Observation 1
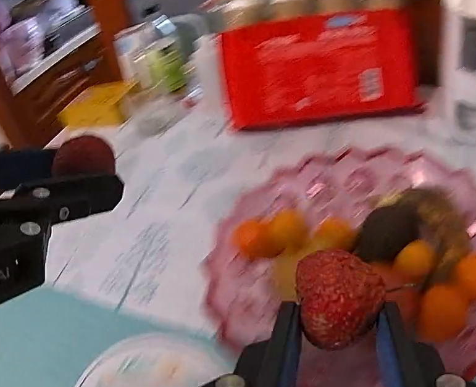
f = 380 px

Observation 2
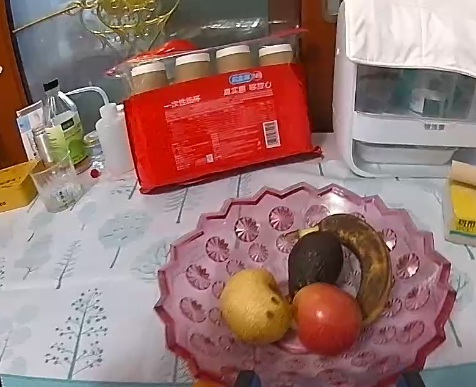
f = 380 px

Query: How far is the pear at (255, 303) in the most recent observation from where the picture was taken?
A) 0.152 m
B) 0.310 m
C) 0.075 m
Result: B
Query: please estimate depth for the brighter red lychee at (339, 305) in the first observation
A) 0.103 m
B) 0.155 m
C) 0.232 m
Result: A
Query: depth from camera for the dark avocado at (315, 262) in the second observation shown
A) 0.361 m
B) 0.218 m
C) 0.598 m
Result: A
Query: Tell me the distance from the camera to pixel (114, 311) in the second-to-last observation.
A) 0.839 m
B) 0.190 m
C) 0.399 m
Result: C
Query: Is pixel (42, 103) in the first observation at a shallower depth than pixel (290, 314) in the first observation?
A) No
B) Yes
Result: A
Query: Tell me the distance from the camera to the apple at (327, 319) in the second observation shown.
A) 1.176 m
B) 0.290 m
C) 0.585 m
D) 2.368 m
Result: B
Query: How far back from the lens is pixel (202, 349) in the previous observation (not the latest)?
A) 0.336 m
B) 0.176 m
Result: A
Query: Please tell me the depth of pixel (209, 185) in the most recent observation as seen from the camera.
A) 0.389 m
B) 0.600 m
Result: B
